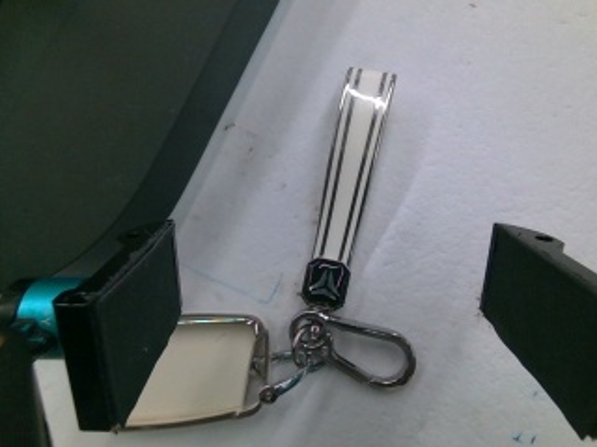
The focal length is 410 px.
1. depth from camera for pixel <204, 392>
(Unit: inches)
5.9 inches
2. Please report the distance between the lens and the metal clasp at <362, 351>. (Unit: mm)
147 millimeters
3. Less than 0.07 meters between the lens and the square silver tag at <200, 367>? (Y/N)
N
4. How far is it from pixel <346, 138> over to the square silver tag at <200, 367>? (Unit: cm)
10.1 centimeters
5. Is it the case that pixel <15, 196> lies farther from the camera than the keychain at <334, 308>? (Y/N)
Y
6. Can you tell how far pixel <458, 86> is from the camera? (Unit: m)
0.161 meters
